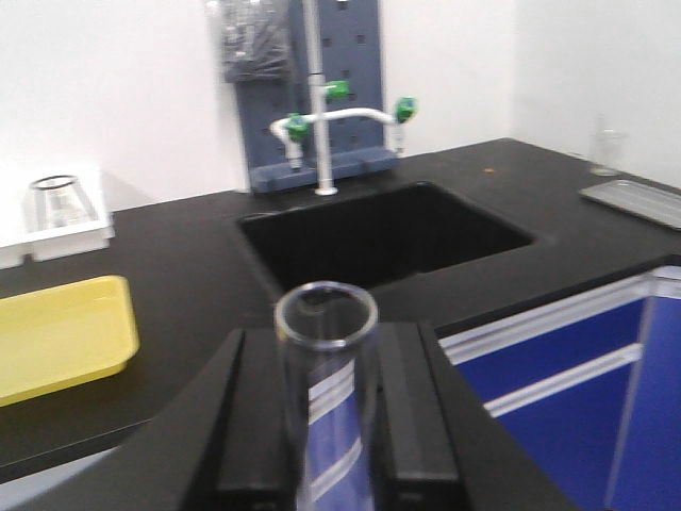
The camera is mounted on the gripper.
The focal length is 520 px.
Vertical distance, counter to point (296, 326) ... 39.1 cm
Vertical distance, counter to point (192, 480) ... 39.1 cm
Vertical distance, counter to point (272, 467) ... 38.1 cm
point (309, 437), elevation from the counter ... 37.1 cm
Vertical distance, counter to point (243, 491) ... 38.0 cm
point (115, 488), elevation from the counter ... 39.1 cm
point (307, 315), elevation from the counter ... 39.2 cm
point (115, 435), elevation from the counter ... 0.0 cm
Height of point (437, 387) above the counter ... 38.3 cm
